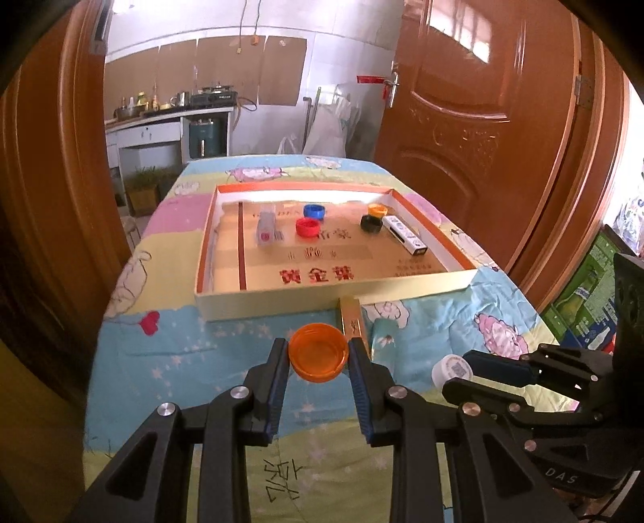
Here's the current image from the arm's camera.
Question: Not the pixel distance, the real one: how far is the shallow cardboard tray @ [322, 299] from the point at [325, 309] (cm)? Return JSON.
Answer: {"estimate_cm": 1.4}

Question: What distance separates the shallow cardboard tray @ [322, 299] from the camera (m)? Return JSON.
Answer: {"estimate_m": 0.210}

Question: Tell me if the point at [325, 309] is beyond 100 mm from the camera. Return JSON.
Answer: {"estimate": true}

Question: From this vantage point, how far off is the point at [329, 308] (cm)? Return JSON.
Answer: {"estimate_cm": 22.2}

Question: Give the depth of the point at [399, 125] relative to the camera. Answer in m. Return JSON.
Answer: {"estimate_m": 0.863}

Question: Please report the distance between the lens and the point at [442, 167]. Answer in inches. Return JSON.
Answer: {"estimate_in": 27.8}

